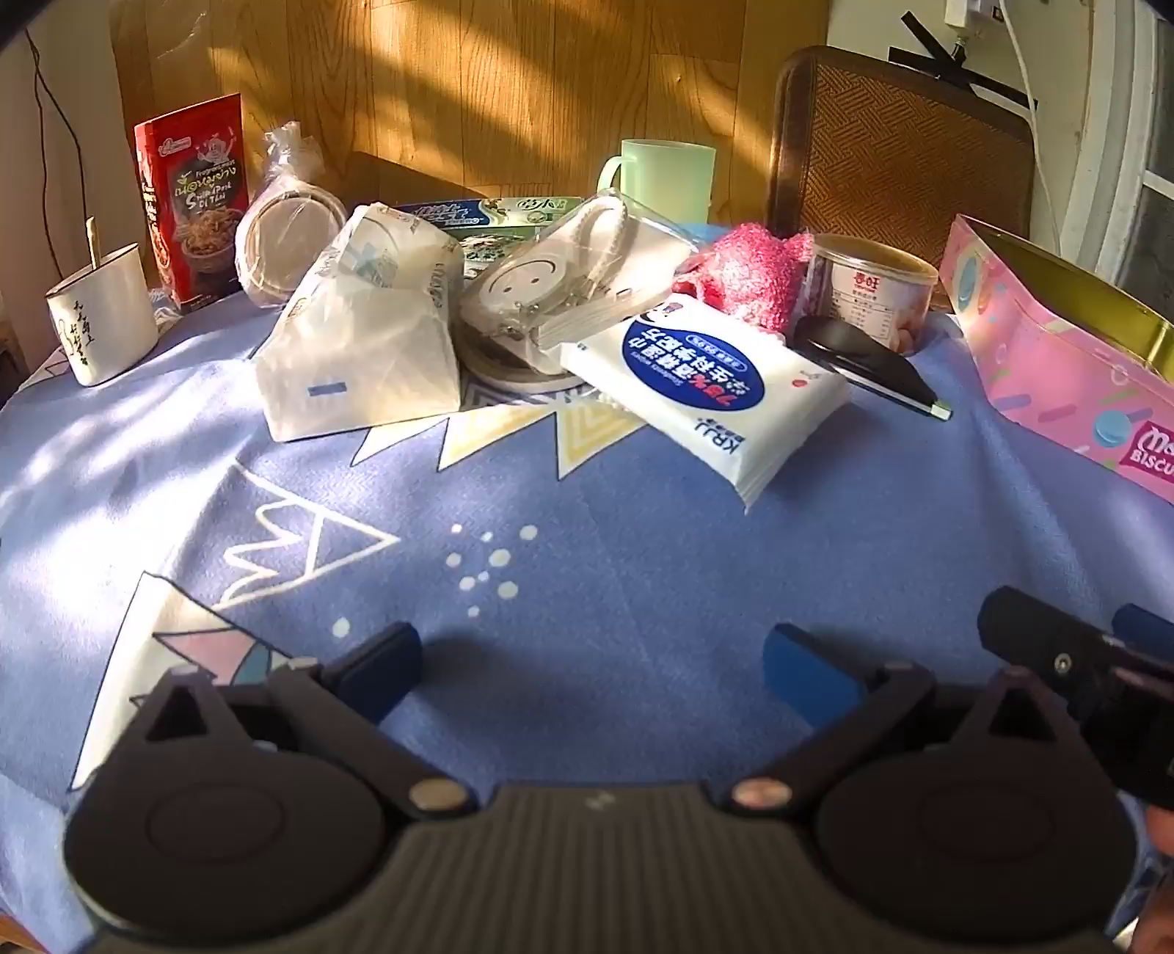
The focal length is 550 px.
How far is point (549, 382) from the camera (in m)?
0.239
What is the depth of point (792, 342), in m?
0.276
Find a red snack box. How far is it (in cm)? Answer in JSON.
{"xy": [195, 199], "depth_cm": 31.2}
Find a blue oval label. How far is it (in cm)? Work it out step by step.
Position in the image: (705, 382)
Edge pixels: (622, 351), (765, 387)
Apparent size = √((765 - 622)² + (387 - 351)²) = 147 px
Actual size ≈ 5.7 cm
Depth = focal length · actual size / apparent size = 550 · 5.7 / 147 = 21.3 cm
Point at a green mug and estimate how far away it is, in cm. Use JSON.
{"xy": [665, 180], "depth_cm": 39.0}
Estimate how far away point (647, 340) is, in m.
0.212
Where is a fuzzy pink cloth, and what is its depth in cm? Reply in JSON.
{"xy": [749, 272], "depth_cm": 24.8}
